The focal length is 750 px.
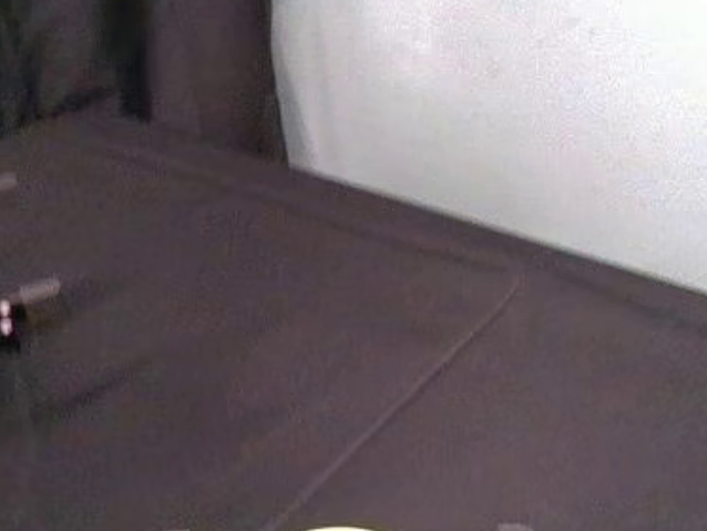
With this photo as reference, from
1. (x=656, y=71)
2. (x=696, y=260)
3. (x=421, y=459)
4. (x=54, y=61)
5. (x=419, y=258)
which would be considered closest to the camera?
(x=421, y=459)

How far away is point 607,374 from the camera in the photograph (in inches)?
15.61

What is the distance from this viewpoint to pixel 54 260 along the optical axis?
553 mm

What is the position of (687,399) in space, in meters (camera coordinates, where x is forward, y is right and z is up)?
(0.377, 0.164, -0.067)

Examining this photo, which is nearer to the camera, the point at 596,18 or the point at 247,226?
the point at 247,226

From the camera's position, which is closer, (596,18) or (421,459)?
(421,459)

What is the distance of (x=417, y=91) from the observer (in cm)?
86.8

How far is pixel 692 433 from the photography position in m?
0.358

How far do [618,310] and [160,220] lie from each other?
0.344 meters

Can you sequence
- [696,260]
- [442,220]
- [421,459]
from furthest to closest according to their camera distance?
[696,260] → [442,220] → [421,459]

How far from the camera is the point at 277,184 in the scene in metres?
0.617

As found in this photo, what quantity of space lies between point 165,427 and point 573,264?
0.880ft

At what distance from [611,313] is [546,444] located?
109 mm

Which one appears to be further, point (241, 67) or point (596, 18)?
point (241, 67)

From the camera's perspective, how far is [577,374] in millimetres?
399

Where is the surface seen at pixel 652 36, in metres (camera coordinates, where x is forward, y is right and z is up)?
(0.663, 0.252, 0.192)

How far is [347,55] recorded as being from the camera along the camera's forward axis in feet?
3.006

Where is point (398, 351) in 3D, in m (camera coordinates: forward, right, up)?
(0.428, 0.025, -0.050)

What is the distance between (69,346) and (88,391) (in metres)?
0.052

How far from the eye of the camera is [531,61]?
0.752m

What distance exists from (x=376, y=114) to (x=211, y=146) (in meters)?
0.293

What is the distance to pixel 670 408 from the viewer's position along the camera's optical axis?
0.372 meters

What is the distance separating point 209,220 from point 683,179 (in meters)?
0.431
